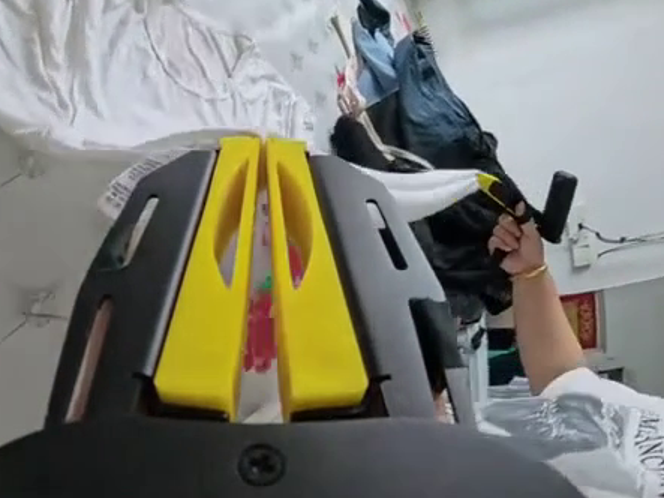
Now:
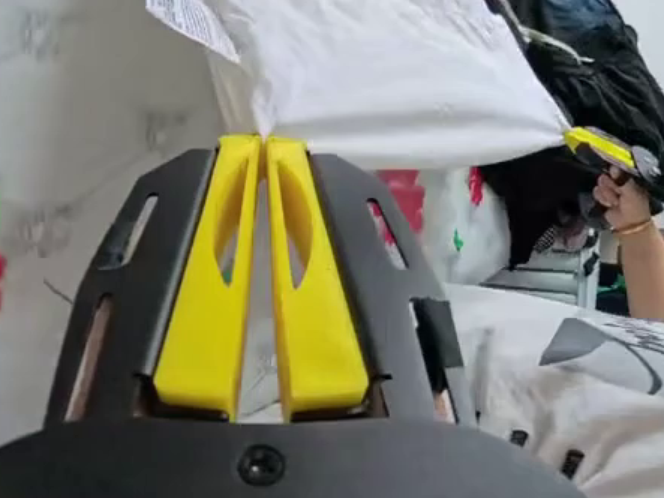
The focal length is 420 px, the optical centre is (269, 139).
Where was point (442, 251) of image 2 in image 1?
hidden
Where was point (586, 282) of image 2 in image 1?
[476, 356]
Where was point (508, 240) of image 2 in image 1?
hidden
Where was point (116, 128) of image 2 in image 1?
[0, 305]
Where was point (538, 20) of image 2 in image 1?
[400, 137]
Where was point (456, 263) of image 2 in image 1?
hidden
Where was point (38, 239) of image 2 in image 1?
out of view
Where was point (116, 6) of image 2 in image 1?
out of view
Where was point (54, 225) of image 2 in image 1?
out of view
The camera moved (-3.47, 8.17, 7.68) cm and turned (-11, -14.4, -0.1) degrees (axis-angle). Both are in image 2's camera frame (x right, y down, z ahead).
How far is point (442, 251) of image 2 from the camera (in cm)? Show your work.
Same point in image 1: hidden, so can't triangulate
Depth by eye: about 55.5 cm
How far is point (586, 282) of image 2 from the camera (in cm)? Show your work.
Same point in image 1: (476, 356)
Lens distortion: too large to triangulate
Depth by eye: about 147.7 cm
